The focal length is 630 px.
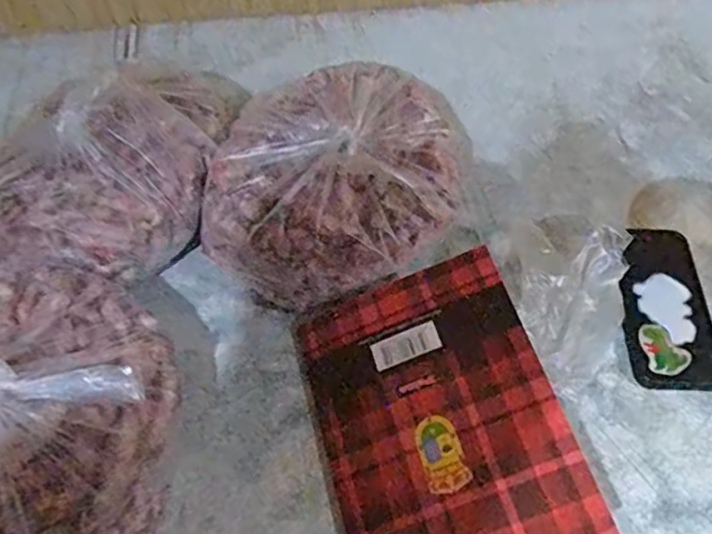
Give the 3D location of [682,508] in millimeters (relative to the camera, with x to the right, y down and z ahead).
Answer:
(248, 183, 473)

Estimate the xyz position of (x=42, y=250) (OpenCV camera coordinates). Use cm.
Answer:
(-24.8, -1.4, 51.0)

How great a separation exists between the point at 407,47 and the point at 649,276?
386 mm

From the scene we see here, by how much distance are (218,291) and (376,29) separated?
1.281 feet

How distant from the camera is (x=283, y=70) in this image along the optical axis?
0.733m

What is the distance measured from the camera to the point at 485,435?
1.486 feet

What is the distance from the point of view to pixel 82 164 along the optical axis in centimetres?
51.9

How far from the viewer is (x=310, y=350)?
53.4cm

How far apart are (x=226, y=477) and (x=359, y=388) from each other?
12.0 cm

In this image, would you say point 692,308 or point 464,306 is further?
point 692,308

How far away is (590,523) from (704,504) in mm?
132

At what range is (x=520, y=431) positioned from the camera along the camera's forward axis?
1.467 feet

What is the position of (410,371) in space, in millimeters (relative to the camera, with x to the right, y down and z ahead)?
(43, 81, 491)

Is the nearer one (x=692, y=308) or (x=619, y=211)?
(x=692, y=308)

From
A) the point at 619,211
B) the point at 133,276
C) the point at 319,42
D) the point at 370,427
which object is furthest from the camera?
the point at 319,42

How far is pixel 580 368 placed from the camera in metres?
0.516

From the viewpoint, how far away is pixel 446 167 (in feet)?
1.769

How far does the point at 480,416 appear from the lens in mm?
459

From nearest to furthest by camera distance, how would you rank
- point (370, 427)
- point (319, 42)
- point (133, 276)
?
1. point (370, 427)
2. point (133, 276)
3. point (319, 42)

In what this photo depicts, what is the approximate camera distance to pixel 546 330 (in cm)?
51.2

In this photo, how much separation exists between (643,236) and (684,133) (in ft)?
0.586

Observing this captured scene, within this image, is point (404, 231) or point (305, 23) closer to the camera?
point (404, 231)

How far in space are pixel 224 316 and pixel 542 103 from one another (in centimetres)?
41.9
